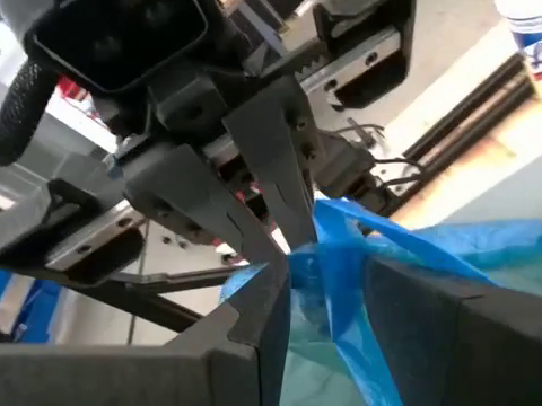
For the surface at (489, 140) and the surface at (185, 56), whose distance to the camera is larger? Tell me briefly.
The surface at (489, 140) is deeper.

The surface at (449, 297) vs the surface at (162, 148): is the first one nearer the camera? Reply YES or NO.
YES.

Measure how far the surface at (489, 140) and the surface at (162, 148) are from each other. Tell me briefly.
About 52.9 centimeters apart.

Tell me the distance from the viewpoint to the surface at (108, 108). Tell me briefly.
13.1 centimeters from the camera.

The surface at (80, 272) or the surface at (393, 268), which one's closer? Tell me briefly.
That would be the surface at (393, 268).

